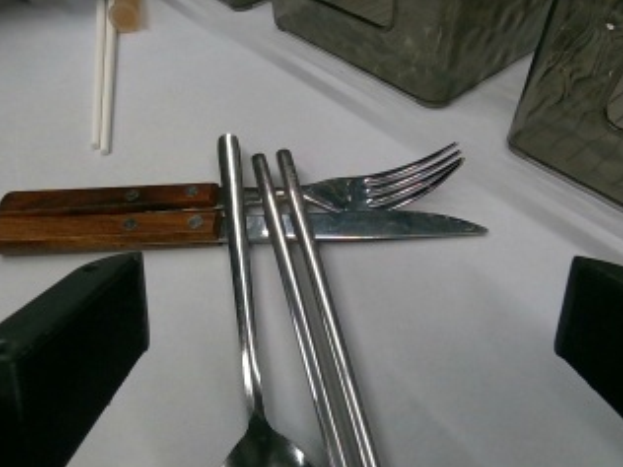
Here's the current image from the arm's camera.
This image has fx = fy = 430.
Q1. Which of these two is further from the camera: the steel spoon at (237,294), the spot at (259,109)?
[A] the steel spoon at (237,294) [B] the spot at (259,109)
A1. B

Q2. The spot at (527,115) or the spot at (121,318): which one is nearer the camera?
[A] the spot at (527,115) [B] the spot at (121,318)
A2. B

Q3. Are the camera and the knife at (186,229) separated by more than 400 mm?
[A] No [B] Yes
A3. A

